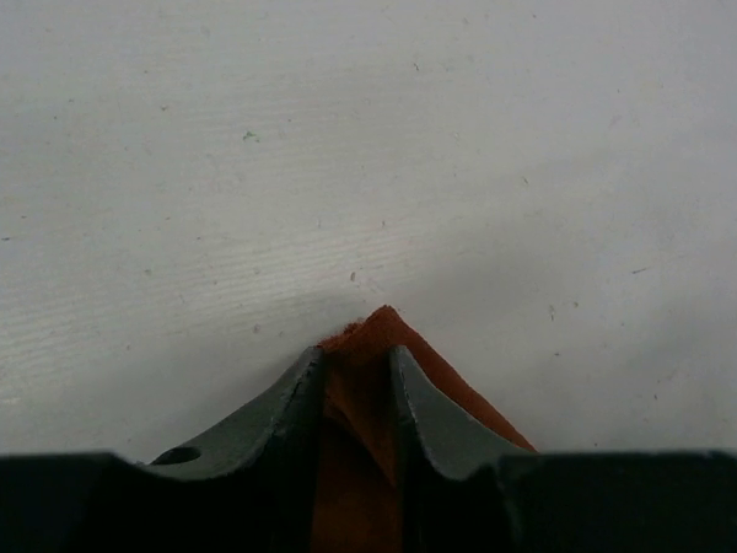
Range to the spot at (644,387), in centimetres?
about 24.2 cm
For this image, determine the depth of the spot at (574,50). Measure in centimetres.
about 25.5 cm
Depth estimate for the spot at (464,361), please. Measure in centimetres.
about 21.1 cm
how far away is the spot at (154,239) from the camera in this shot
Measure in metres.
about 0.178 m
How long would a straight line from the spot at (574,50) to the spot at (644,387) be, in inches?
about 7.2 in
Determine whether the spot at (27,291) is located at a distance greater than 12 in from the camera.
no
